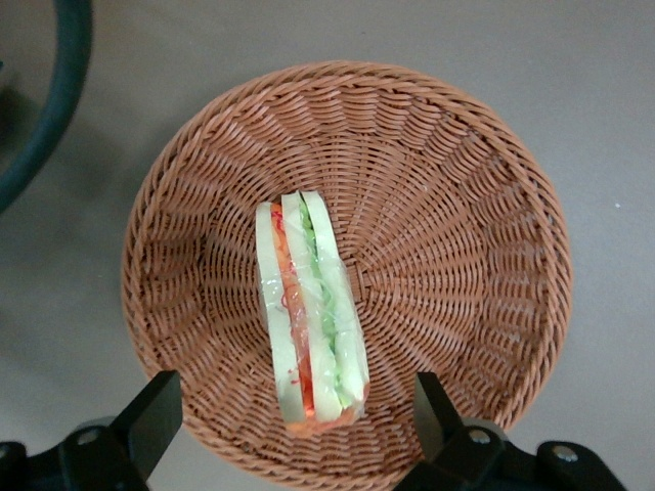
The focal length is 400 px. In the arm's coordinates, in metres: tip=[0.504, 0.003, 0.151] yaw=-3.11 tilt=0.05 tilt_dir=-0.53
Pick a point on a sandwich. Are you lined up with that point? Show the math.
Sandwich: at (308, 304)
Going straight down, the gripper lands at: (310, 336)
Gap right in the image: about -0.002 m
Gap up in the image: about 0.013 m
Image right, in the arm's axes = (cos(yaw), sin(yaw)) = (cos(-3.11), sin(-3.11)) = (-1.000, -0.032)
Image up, in the arm's axes = (-sin(yaw), cos(yaw)) = (0.032, -1.000)
Move = gap right * image right + gap up * image up = -0.002 * (-1.000, -0.032) + 0.013 * (0.032, -1.000) = (0.002, -0.013) m
Goal = tip + move = (0.504, 0.003) + (0.002, -0.013) = (0.506, -0.010) m
Length of the move = sqrt(0.002^2 + (-0.013)^2) = 0.013 m
Lined up (within 0.02 m)? 0.013 < 0.02, so yes
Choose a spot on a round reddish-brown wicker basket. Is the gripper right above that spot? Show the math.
Round reddish-brown wicker basket: at (446, 214)
Going straight down, the gripper lands at: (310, 336)
Gap right in the image: about 0.092 m
Gap up in the image: about 0.059 m
Image right, in the arm's axes = (cos(yaw), sin(yaw)) = (cos(-3.11), sin(-3.11)) = (-1.000, -0.032)
Image up, in the arm's axes = (-sin(yaw), cos(yaw)) = (0.032, -1.000)
Move = gap right * image right + gap up * image up = 0.092 * (-1.000, -0.032) + 0.059 * (0.032, -1.000) = (-0.090, -0.062) m
Goal = tip + move = (0.504, 0.003) + (-0.090, -0.062) = (0.414, -0.059) m
Length of the move = sqrt((-0.090)^2 + (-0.062)^2) = 0.109 m
Lined up (within 0.02 m)? 0.109 >= 0.02, so no
